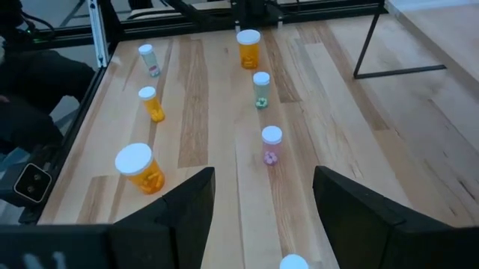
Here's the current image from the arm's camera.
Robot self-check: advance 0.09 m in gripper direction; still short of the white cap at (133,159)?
yes

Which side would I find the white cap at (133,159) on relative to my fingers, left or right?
left

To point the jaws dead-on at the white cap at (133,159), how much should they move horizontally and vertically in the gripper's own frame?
0.147 m to the left; 0.078 m down

